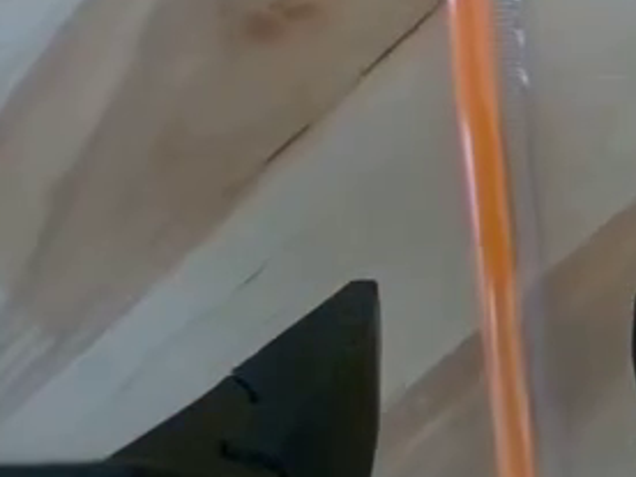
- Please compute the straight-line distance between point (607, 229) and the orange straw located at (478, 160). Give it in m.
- They're about 0.026 meters apart.
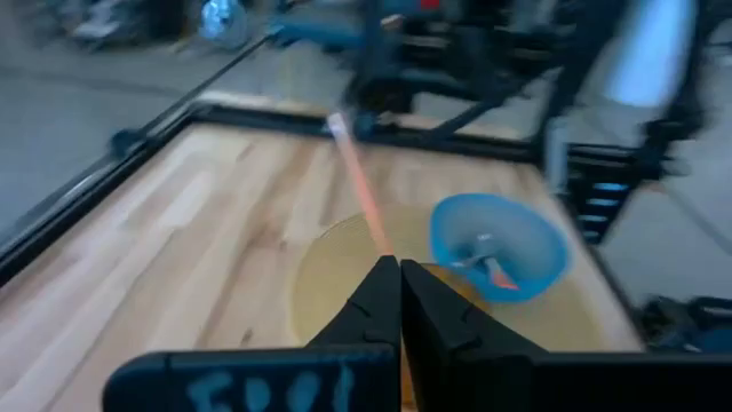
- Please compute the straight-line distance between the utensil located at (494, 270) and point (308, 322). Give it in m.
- They're about 0.247 meters apart.
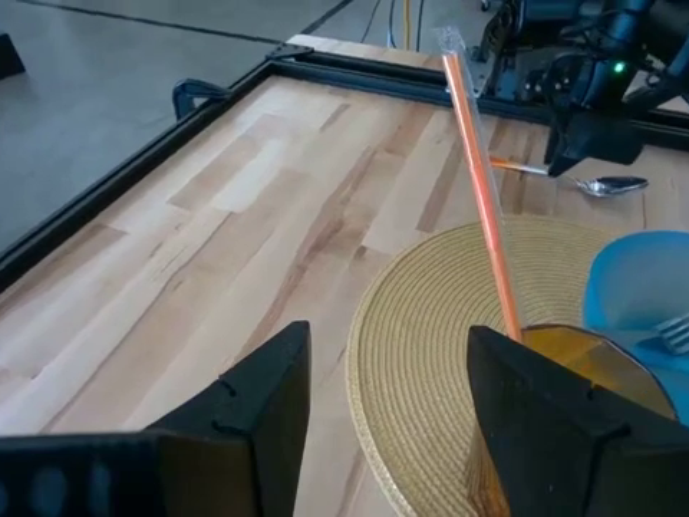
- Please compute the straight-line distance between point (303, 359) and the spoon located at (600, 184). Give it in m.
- They're about 0.523 meters apart.
